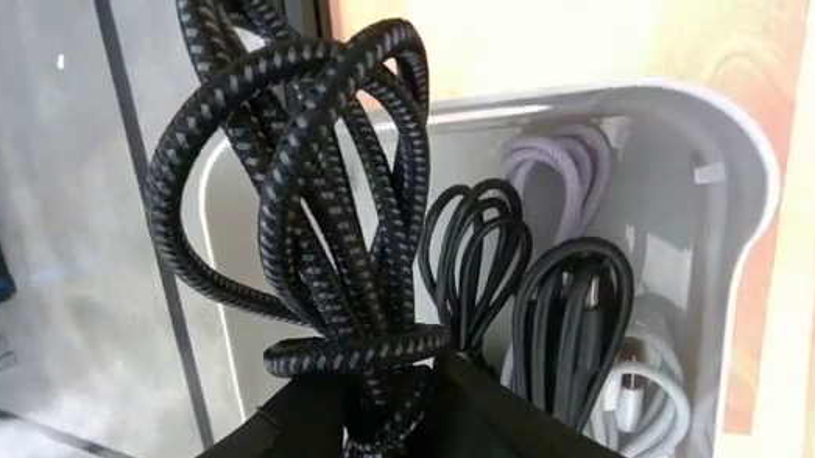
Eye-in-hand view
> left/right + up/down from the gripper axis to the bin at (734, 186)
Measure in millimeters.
It's 98 mm right and 34 mm up in the gripper's frame.
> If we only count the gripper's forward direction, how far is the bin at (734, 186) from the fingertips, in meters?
Around 0.043 m forward.
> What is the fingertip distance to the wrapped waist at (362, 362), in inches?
Around 1.0 in to the wrapped waist at (362, 362).
